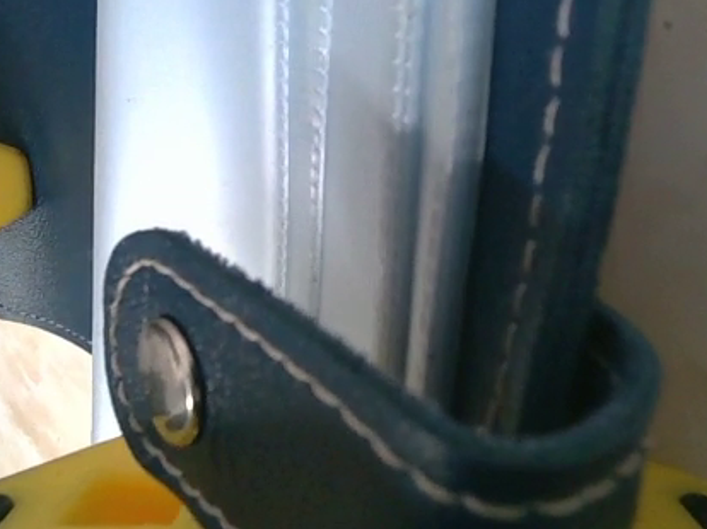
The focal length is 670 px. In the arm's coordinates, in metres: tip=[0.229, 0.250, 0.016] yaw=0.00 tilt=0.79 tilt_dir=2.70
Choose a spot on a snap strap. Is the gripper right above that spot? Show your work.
Snap strap: at (164, 376)
Where the gripper would land: (382, 404)
Offset right in the image ≈ 0.008 m (as if seen from straight overhead; perspective puts the point's pixel left of the landing spot)
Offset up in the image ≈ 0.022 m
Image right, in the arm's axes = (cos(yaw), sin(yaw)) = (cos(0.00), sin(0.00)) = (1.000, 0.000)
Image up, in the arm's axes = (-sin(yaw), cos(yaw)) = (0.000, 1.000)
Move = offset right × image right + offset up × image up = 0.008 × (1.000, 0.000) + 0.022 × (0.000, 1.000) = (0.008, 0.022) m
Target = tip + move = (0.229, 0.250) + (0.008, 0.022) = (0.237, 0.272) m
Distance to move = √(0.008² + 0.022²) = 0.023 m
Lined up (within 0.02 m)? 0.023 ≥ 0.02, so no
